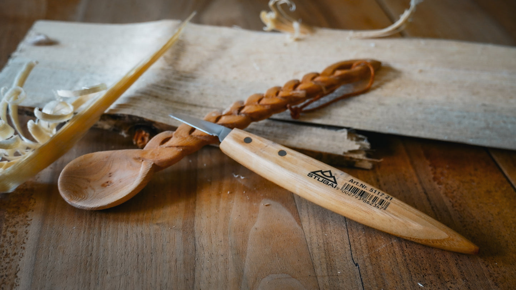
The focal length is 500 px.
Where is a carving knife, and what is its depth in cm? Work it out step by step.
Location: (330, 187)
Edge pixels: (170, 115), (475, 253)
Size in pixels = sqrt((475 - 170)**2 + (253 - 115)**2) = 335 px
Actual size ~ 16.0 cm
Depth = focal length * actual size / size in pixels = 500 * 16.0 / 335 = 23.9 cm
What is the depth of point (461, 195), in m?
0.276
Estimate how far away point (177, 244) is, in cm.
24.6
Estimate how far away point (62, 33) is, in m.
0.353
